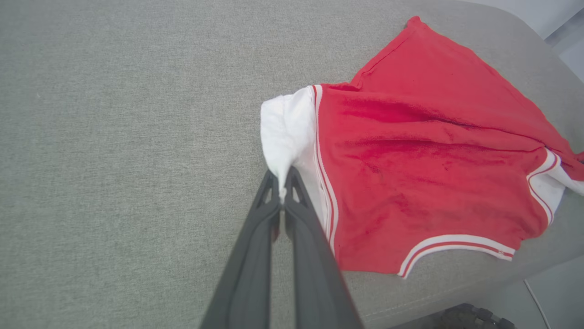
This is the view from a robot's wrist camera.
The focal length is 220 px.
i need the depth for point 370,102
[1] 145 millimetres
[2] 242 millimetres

[2] 242 millimetres

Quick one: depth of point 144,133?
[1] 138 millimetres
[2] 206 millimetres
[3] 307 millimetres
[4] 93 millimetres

[2] 206 millimetres

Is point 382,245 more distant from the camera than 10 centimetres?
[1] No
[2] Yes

[2] Yes

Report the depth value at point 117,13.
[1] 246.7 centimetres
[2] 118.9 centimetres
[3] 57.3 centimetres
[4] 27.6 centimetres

[4] 27.6 centimetres

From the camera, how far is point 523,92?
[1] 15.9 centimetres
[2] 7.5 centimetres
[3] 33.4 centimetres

[3] 33.4 centimetres

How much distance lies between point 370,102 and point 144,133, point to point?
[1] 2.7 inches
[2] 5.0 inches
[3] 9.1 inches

[3] 9.1 inches

